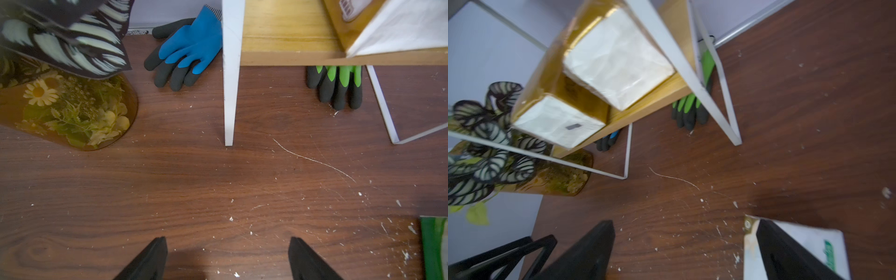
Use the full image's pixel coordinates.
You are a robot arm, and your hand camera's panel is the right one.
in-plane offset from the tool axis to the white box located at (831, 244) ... 14.0cm right / 5.8cm down
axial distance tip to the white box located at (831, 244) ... 2.8cm
